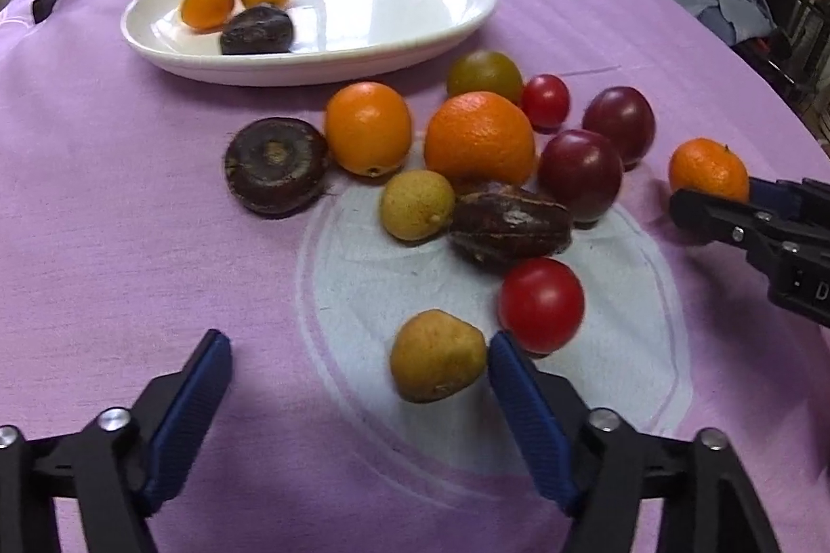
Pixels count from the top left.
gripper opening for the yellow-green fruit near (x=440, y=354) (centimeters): 2.8
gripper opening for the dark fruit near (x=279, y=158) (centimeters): 4.2
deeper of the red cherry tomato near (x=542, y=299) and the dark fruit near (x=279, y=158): dark fruit
